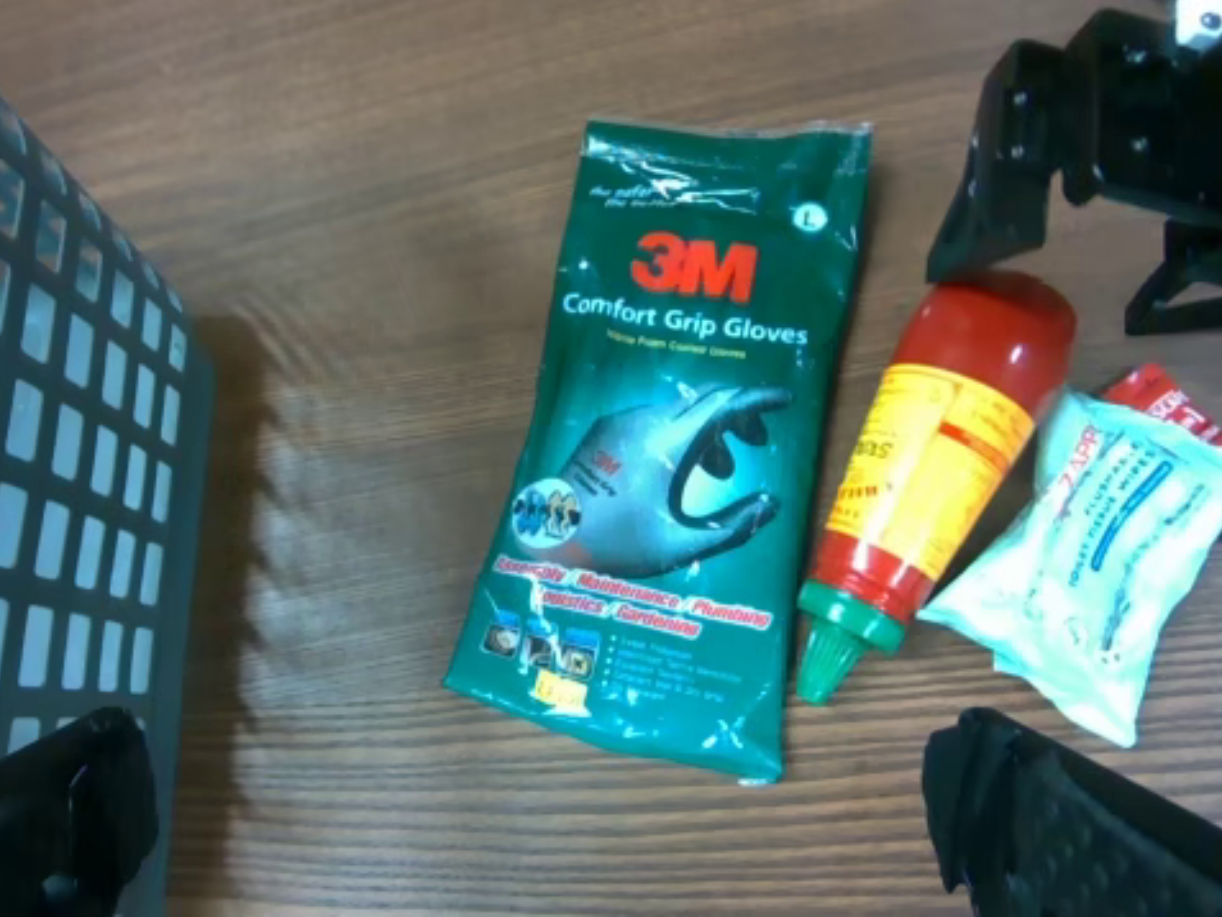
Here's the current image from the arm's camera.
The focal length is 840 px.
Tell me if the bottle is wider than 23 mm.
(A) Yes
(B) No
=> A
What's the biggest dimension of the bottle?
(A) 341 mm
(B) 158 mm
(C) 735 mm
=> B
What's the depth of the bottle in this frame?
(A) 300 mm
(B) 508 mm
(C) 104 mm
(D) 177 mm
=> A
